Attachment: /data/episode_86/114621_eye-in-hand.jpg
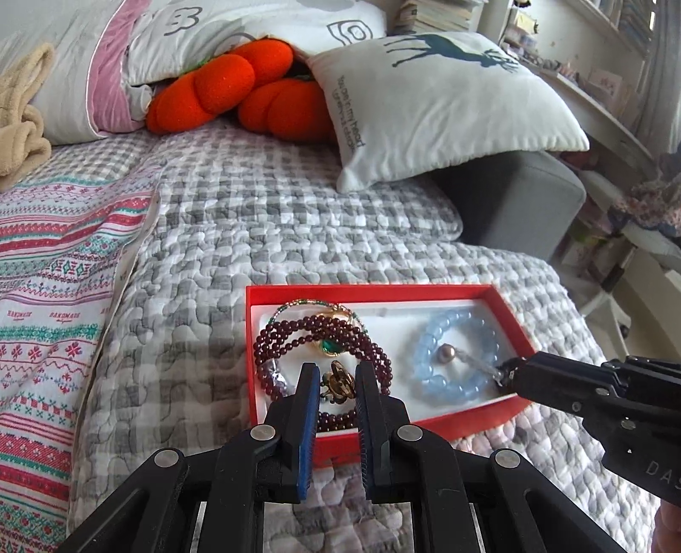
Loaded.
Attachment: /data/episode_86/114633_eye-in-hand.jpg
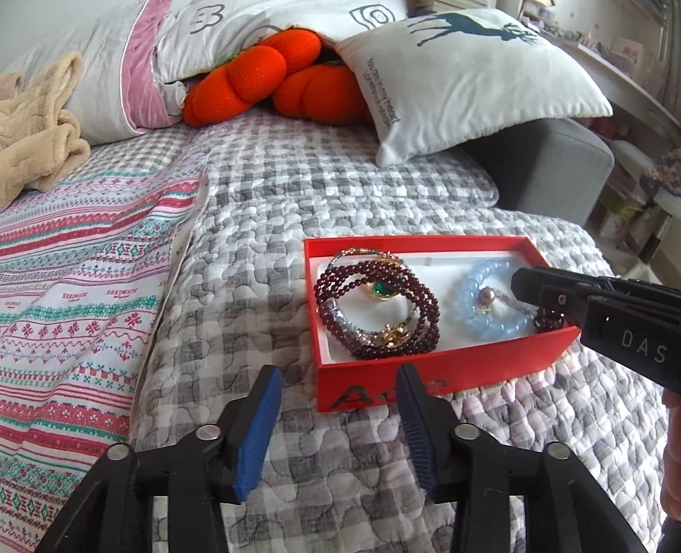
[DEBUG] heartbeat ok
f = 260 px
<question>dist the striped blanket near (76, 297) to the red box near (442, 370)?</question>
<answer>37.3 centimeters</answer>
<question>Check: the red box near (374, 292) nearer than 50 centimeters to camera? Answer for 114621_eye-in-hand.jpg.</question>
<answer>Yes</answer>
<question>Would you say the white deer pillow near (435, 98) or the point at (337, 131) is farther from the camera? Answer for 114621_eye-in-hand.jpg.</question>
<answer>The point at (337, 131)</answer>
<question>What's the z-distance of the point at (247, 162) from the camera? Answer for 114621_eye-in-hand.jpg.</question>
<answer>45.0 centimeters</answer>
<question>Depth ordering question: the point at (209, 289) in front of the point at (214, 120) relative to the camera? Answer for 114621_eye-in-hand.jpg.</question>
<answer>Yes</answer>
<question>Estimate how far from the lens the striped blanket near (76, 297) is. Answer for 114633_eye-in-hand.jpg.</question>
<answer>26.2 centimeters</answer>
